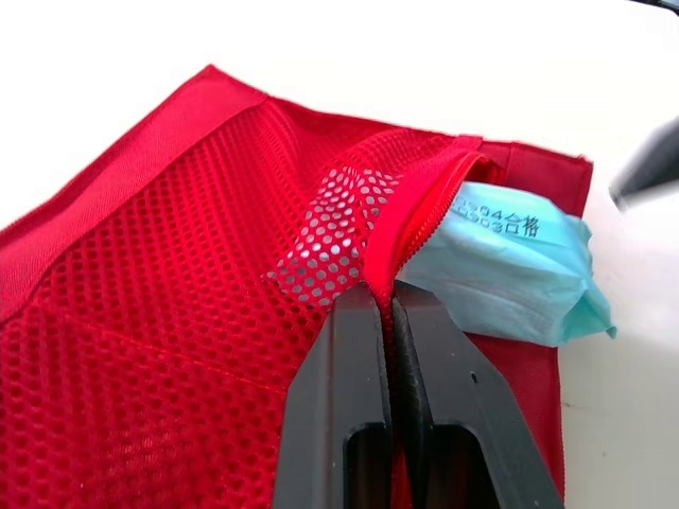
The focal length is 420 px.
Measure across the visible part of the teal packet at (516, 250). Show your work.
Actual span ≈ 4.5 cm
Edges: (502, 336), (527, 193)
Span in the image = sqrt((527 - 502)^2 + (336 - 193)^2) = 145 px
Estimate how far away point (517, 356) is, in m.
0.128
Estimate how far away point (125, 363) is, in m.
0.097
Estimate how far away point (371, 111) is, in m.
0.217
